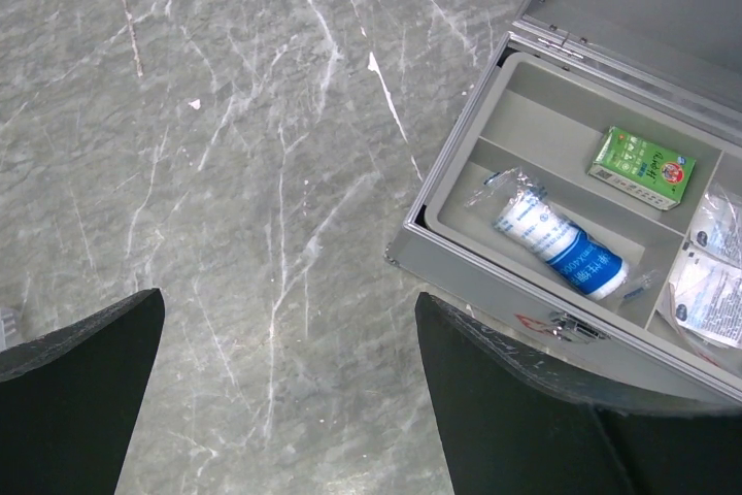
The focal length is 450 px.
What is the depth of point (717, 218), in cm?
29.5
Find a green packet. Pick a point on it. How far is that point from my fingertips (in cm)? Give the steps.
Where the fingertips would meet: pixel (287, 302), depth ≈ 14.9 cm
Green packet: pixel (648, 170), depth ≈ 29.6 cm
Forward = object depth - fingertip depth = 29.6 - 14.9 = 14.7 cm
Right of the fingertips ≈ 23.7 cm
Down from the fingertips ≈ -7.1 cm
Total distance = √(forward² + right² + down²) = √(14.7² + 23.7² + (-7.1)²) = 28.8 cm
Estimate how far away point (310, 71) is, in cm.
43.5
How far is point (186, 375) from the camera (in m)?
0.384
